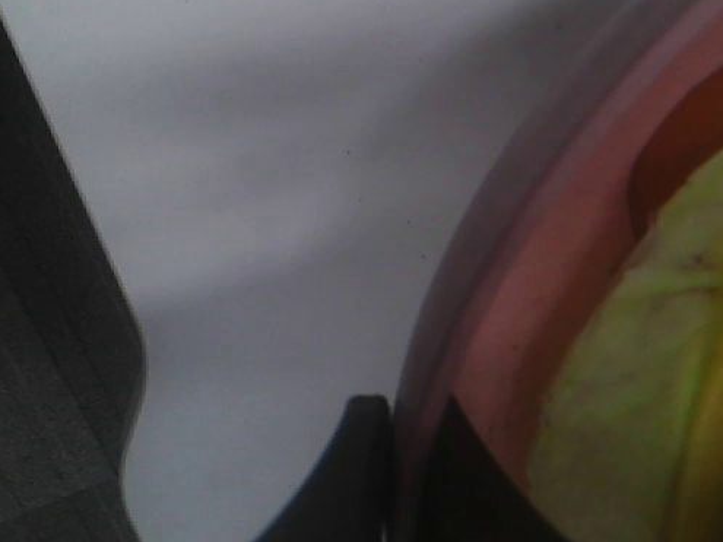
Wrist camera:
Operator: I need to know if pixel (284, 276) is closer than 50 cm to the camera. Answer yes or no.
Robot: Yes.
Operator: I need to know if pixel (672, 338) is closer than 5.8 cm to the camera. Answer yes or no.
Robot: No.
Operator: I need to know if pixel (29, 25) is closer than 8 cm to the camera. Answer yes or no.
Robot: No.
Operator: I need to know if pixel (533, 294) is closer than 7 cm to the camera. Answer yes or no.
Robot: No.
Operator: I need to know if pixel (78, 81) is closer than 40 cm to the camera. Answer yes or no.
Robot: Yes.
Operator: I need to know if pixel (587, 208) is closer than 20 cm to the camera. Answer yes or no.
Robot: Yes.
